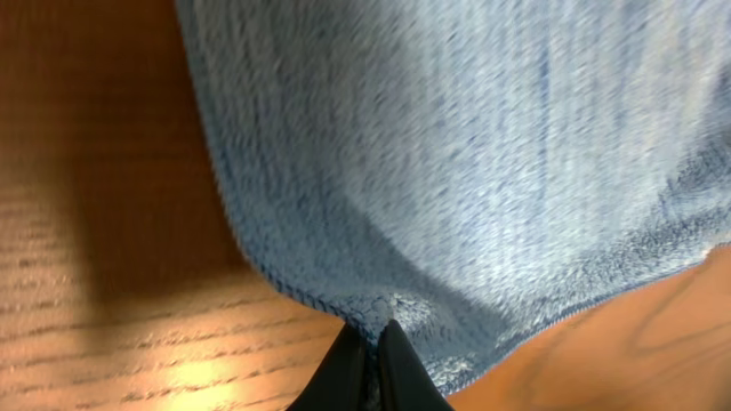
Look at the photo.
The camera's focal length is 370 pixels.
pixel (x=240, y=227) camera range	10.1 cm
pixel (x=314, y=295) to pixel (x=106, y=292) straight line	5.3 cm
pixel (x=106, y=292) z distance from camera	9.1 cm
